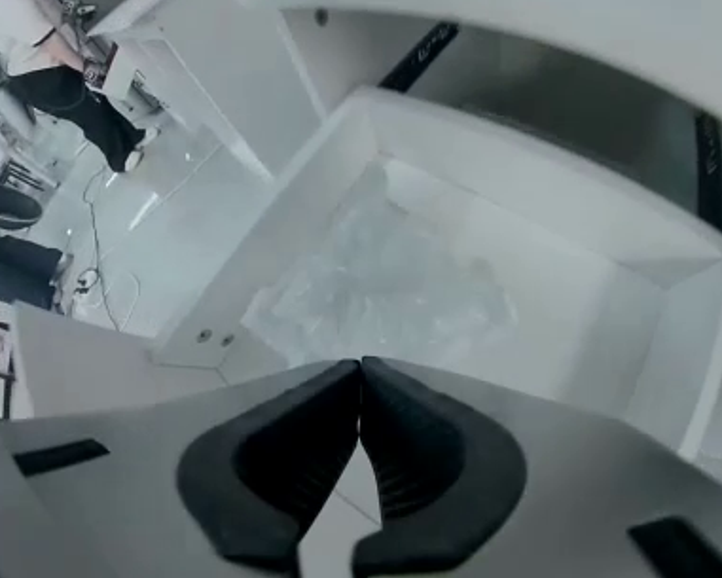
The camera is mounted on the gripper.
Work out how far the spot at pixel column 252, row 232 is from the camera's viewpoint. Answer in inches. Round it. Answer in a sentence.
In this image, the depth of the spot at pixel column 252, row 232 is roughly 8 in.

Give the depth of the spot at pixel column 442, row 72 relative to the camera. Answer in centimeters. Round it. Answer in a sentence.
From the viewpoint of this photo, the spot at pixel column 442, row 72 is 30 cm away.

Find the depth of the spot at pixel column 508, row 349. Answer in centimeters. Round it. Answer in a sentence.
From the viewpoint of this photo, the spot at pixel column 508, row 349 is 21 cm away.

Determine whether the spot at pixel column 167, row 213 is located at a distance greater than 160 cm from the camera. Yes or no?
No

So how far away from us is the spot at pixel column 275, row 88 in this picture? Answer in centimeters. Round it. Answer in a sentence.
Relative to the camera, the spot at pixel column 275, row 88 sits at a depth of 70 cm.

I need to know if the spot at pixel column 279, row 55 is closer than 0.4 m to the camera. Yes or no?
No

